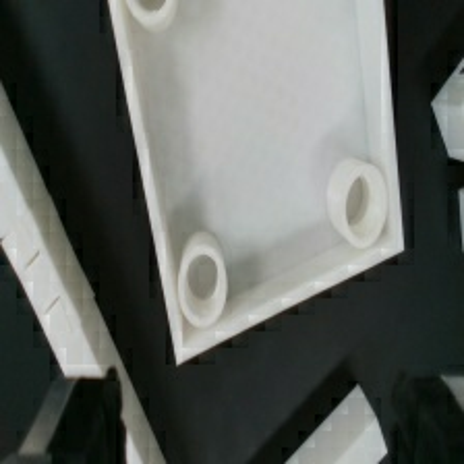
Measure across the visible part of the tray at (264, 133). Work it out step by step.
True size ≈ 16.4 cm
Edges: (144, 181), (392, 136)
Apparent size = sqrt((392 - 144)^2 + (181 - 136)^2) = 252 px
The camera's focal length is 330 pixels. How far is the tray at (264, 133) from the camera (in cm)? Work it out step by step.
Distance = focal length * true size / apparent size = 330 * 16.4 / 252 = 21.5 cm
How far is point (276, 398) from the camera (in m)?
0.261
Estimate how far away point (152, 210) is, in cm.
20.4
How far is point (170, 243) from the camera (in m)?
0.230
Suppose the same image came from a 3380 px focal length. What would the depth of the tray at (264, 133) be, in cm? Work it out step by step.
Distance = focal length * true size / apparent size = 3380 * 16.4 / 252 = 220.0 cm
